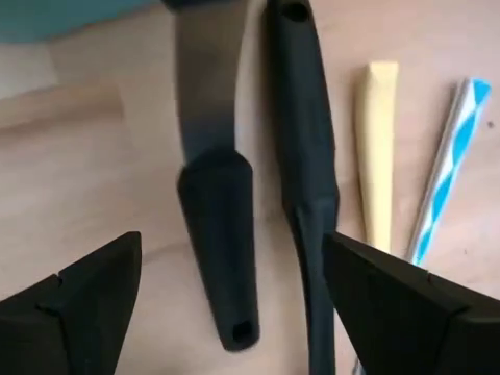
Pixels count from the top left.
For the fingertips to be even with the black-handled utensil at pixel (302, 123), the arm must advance 65 millimeters.
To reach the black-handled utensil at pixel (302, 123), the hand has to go right.
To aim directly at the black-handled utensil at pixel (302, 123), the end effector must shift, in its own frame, up.
